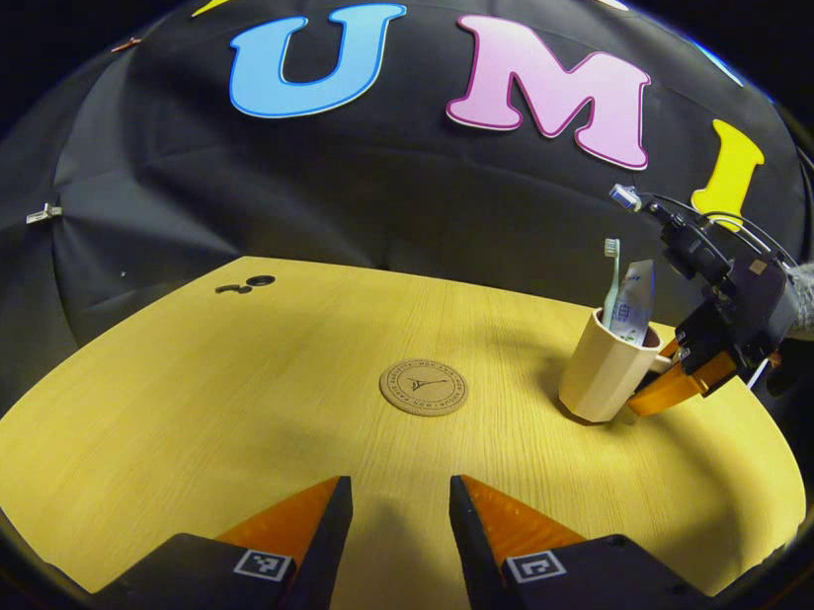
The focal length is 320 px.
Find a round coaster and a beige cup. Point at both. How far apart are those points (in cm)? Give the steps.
Round coaster: at (424, 387), depth ≈ 31.8 cm
Beige cup: at (608, 365), depth ≈ 24.9 cm
Gap in the image plane ≈ 17.1 cm
Depth gap = 31.8 - 24.9 = 6.9 cm
Straight-line distance = √(gap in the image plane² + depth gap²) = √(17.1² + 6.9²) = 18.4 cm
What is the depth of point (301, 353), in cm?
34.9
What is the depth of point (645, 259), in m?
0.470
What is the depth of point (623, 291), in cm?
24.5
